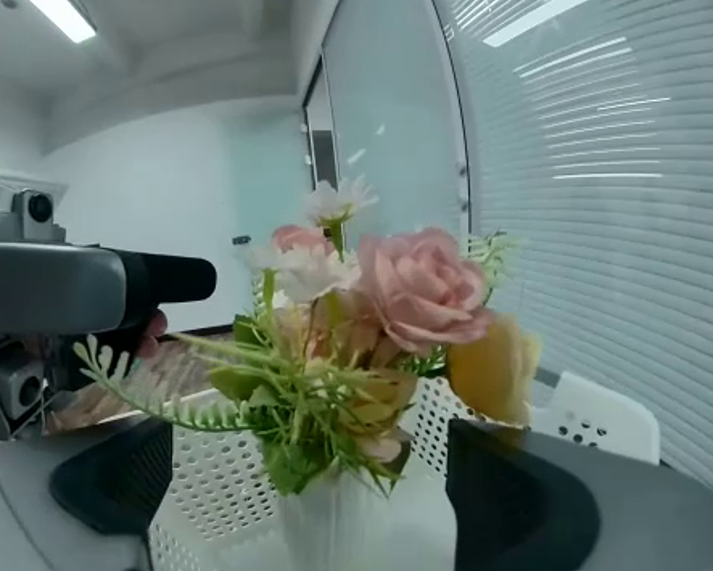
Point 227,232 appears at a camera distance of 2.41 m.
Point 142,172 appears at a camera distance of 1.97 m.
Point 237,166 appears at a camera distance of 2.31 m.
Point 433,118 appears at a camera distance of 0.74 m.
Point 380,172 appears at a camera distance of 1.12 m.
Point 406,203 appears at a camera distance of 0.98 m.
